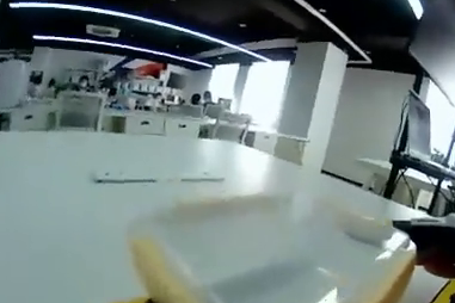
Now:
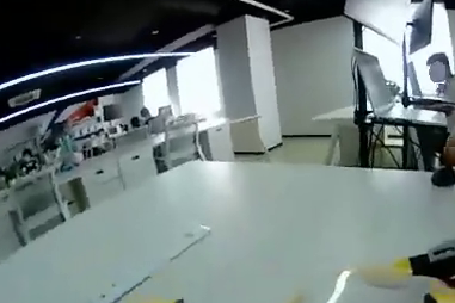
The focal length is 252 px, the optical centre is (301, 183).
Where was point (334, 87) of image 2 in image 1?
[386, 141]
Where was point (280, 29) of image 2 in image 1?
[356, 68]
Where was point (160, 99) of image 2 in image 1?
[224, 91]
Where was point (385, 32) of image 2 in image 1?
[444, 90]
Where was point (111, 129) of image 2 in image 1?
[169, 96]
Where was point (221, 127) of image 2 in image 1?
[269, 135]
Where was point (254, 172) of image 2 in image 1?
[286, 166]
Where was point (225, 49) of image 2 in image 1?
[299, 68]
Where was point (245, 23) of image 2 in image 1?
[326, 50]
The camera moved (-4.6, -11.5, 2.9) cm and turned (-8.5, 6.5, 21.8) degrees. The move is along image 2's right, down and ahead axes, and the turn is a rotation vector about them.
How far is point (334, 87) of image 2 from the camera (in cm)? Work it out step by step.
Same point in image 1: (386, 141)
Lens distortion: too large to triangulate
Estimated depth ≈ 462.2 cm
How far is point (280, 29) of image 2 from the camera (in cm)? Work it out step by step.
Same point in image 1: (356, 68)
Lens distortion: too large to triangulate
Estimated depth ≈ 459.3 cm
